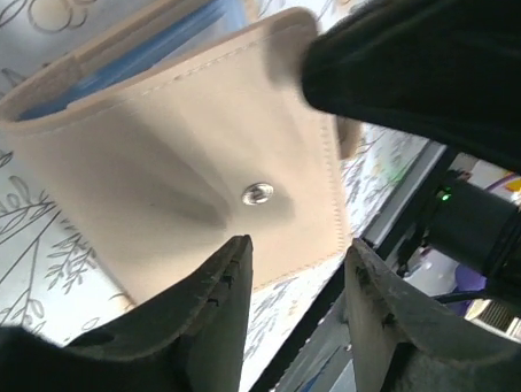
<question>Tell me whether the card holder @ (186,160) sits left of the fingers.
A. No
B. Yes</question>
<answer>B.</answer>
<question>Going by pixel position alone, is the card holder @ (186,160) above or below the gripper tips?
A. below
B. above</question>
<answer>B.</answer>
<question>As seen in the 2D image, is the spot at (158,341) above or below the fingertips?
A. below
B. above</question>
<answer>A.</answer>
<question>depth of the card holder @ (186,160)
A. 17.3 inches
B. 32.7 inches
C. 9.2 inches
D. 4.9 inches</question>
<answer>D.</answer>
